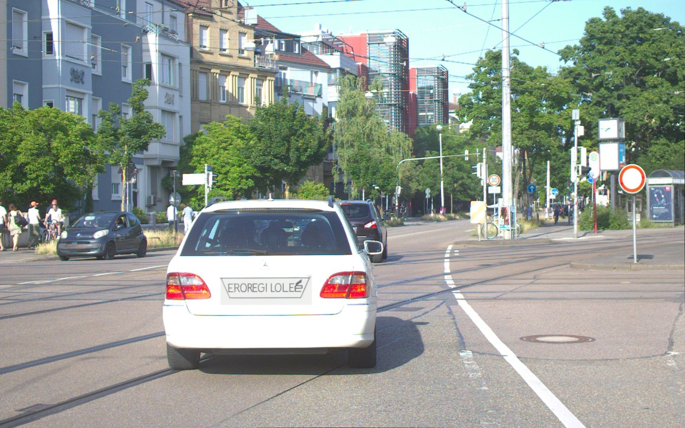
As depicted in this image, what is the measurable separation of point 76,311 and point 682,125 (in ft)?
210

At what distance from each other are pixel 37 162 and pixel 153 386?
120ft

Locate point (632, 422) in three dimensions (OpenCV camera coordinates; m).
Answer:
(1.96, 1.42, 8.21)

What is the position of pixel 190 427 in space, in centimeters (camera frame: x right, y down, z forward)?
(-99, 144, 813)

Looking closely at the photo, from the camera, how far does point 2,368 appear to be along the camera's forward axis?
1105cm

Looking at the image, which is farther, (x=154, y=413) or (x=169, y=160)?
(x=169, y=160)

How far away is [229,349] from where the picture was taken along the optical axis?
9.13 metres

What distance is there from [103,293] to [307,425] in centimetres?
1304

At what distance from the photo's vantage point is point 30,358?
1165 cm

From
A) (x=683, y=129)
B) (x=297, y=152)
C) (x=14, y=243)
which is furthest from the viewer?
(x=683, y=129)

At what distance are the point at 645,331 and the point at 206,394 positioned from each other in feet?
20.0

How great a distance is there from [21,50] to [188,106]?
1962 cm

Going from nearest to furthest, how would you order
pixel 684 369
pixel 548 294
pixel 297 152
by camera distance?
1. pixel 684 369
2. pixel 548 294
3. pixel 297 152

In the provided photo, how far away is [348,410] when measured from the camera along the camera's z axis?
28.5ft

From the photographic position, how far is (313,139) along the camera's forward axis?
214 feet

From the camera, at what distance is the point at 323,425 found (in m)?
8.17

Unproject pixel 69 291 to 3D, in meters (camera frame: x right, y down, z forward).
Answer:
(-4.73, 1.42, 21.37)

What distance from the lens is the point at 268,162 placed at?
66.2 m

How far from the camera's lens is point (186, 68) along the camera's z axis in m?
74.2

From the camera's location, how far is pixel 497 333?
1360cm

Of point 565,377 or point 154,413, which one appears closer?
point 154,413

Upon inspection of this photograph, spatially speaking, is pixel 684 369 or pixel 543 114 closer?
pixel 684 369

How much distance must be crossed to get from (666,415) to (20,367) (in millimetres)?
5819
